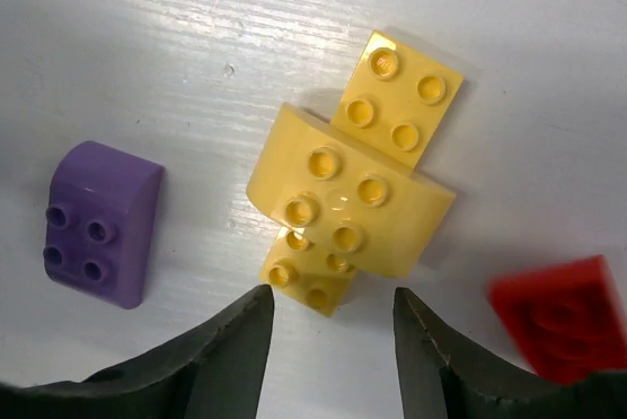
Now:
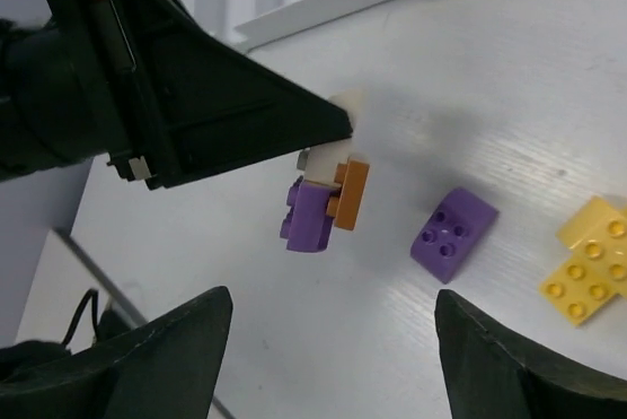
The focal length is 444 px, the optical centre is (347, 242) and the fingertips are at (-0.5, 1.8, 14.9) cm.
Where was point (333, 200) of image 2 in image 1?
out of view
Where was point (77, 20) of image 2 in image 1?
out of view
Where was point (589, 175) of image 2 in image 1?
[270, 63]
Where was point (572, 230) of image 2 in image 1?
[264, 184]
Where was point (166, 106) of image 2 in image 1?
out of view
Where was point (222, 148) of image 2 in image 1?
out of view
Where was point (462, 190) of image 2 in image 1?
[90, 143]
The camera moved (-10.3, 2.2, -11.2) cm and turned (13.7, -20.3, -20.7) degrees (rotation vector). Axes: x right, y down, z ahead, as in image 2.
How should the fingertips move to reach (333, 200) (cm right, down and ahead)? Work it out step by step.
Same point in image 1: out of view, so can't triangulate
Estimated depth: about 20.1 cm
Right of the camera = (x - centre x) * depth / focal length = (333 - 347) * 20.1 / 444 = -0.6 cm
Down from the camera = (y - centre y) * depth / focal length = (200 - 242) * 20.1 / 444 = -1.9 cm
From the fingertips = (right, down, depth) - fingertips = (-0.6, -1.9, 20.1) - (-0.5, 1.8, 14.9) = (-0.1, -3.7, 5.2) cm
Between the fingers? no
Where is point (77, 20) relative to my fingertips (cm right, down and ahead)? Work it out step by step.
Same point in image 1: out of view, so can't triangulate
Estimated depth: about 16.6 cm
Right of the camera = (x - centre x) * depth / focal length = (77 - 347) * 16.6 / 444 = -10.1 cm
Down from the camera = (y - centre y) * depth / focal length = (20 - 242) * 16.6 / 444 = -8.3 cm
From the fingertips = (right, down, depth) - fingertips = (-10.1, -8.3, 16.6) - (-0.5, 1.8, 14.9) = (-9.6, -10.1, 1.7) cm
Between the fingers? no
